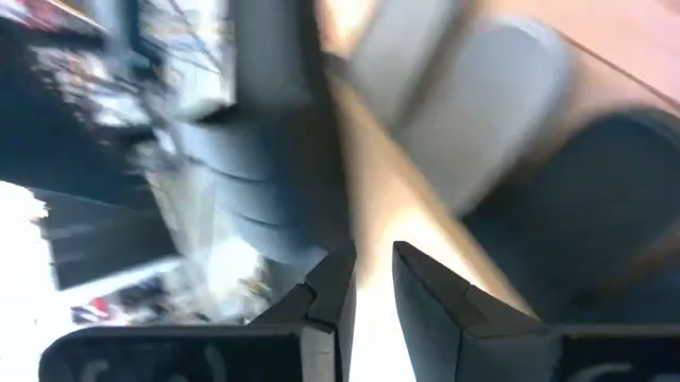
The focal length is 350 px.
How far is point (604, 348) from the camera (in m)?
0.035
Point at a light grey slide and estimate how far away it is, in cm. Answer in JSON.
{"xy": [494, 99], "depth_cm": 24.7}
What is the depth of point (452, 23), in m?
0.255
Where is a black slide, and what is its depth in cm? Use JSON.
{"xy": [563, 227], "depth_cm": 22.5}
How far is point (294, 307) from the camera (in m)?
0.063
